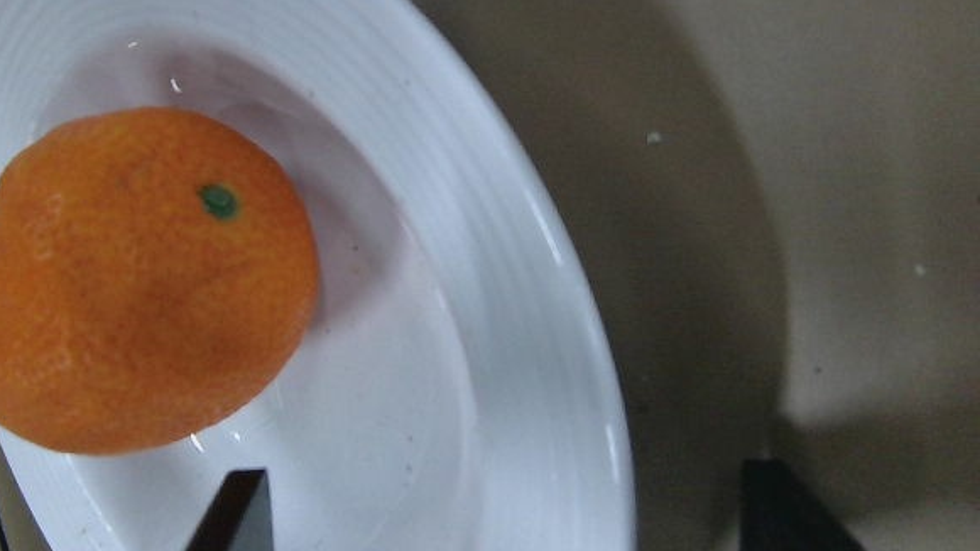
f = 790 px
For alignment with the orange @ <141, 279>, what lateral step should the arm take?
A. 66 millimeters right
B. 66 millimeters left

B

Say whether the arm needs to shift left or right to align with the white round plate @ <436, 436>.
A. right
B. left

B

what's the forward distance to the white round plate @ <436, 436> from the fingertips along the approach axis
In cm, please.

1.6 centimeters

